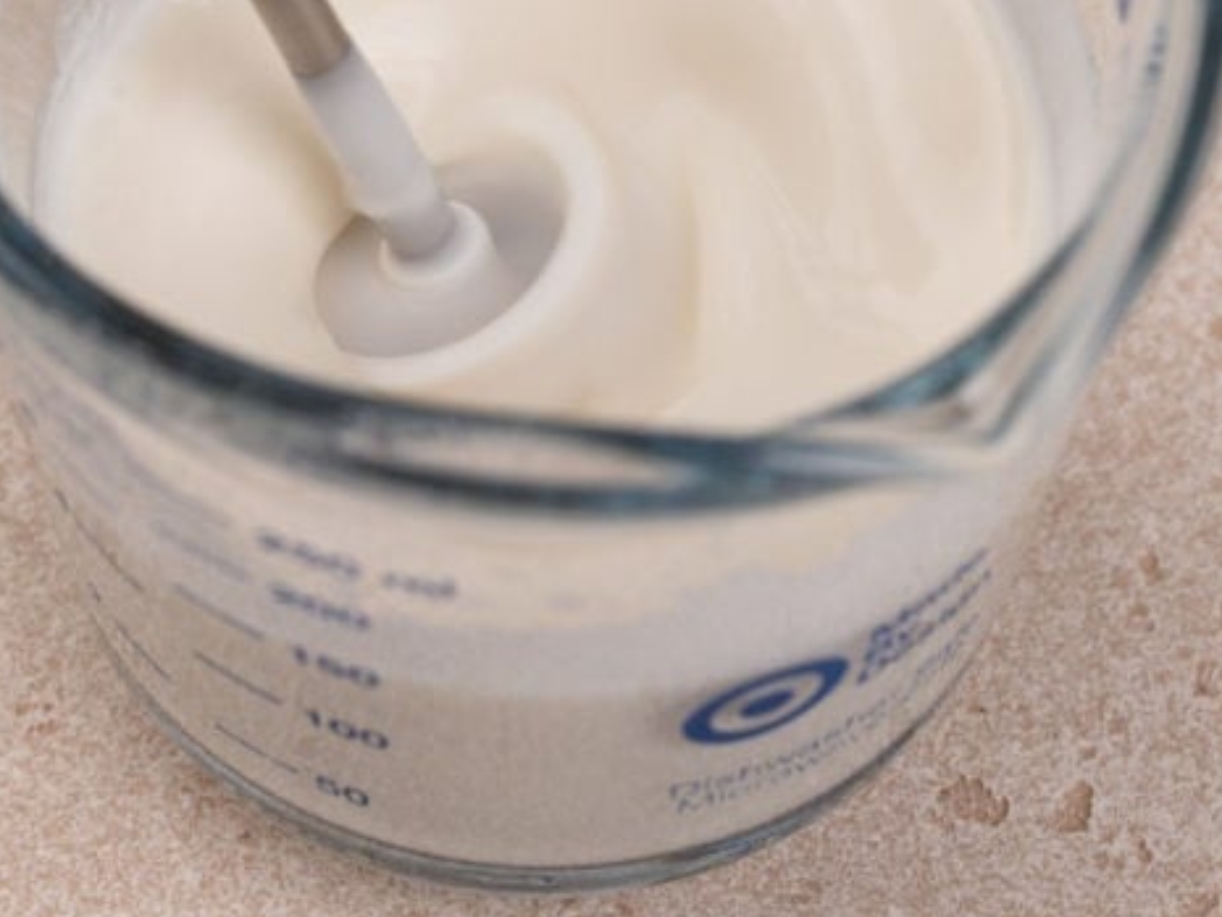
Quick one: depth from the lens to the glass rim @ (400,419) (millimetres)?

374 millimetres, roughly.

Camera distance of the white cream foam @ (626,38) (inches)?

18.0 inches, roughly.

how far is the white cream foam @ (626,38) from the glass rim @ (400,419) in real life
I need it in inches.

3.5 inches or so.

